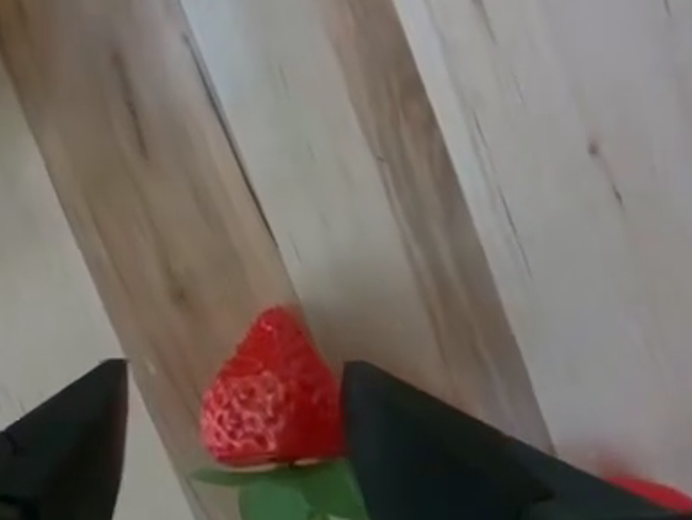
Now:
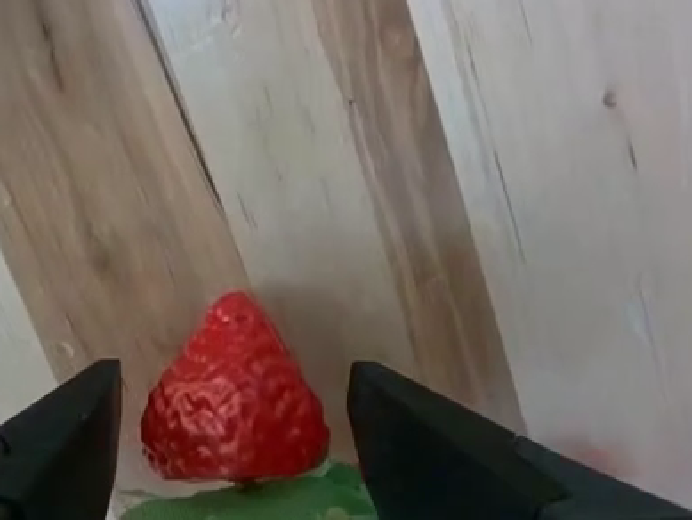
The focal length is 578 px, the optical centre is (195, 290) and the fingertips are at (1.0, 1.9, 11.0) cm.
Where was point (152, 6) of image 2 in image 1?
[215, 85]
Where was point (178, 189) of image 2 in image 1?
[240, 232]
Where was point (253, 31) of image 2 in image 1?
[299, 104]
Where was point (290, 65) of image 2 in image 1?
[330, 131]
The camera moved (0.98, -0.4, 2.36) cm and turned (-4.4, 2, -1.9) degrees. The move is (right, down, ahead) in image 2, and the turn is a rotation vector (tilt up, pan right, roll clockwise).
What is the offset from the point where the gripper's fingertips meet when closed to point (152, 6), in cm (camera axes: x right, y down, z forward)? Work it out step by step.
Match in image 1: (215, 85)
Lens distortion: small
Corrected for the turn = (215, 85) rotated by (4.4, -2, 1.9) degrees = (203, 34)
Parallax in x = 203 - 152 = 51 px
Pixels from centre = 203 - 195 = 8 px
Depth = (focal length × move right - pixels from centre × move ahead) / parallax = (578 × 0.98 - 8 × 2.36) / 51 = (566.44 - 18.88) / 51 = 547.56 / 51 = 10.7 cm
Right of the camera = (x - centre x) × depth / focal length = (152 - 195) × 10.7 / 578 = -0.8 cm
Down from the camera = (y - centre y) × depth / focal length = (6 - 290) × 10.7 / 578 = -5.3 cm
From the fingertips = (right, down, depth) - fingertips = (-0.8, -5.3, 10.7) - (1.0, 1.9, 11.0) = (-1.8, -7.2, -0.3) cm
Between the fingers? no
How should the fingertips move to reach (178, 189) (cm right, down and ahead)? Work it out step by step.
Match in image 1: (240, 232)
Lens distortion: small
Corrected for the turn = (240, 232) rotated by (4.4, -2, 1.9) degrees = (223, 188)
Parallax in x = 223 - 178 = 45 px
Pixels from centre = 223 - 195 = 28 px
Depth = (focal length × move right - pixels from centre × move ahead) / parallax = (578 × 0.98 - 28 × 2.36) / 45 = (566.44 - 66.08) / 45 = 500.36 / 45 = 11.1 cm
Right of the camera = (x - centre x) × depth / focal length = (178 - 195) × 11.1 / 578 = -0.3 cm
Down from the camera = (y - centre y) × depth / focal length = (189 - 290) × 11.1 / 578 = -1.9 cm
From the fingertips = (right, down, depth) - fingertips = (-0.3, -1.9, 11.1) - (1.0, 1.9, 11.0) = (-1.3, -3.8, 0.1) cm
Between the fingers? no
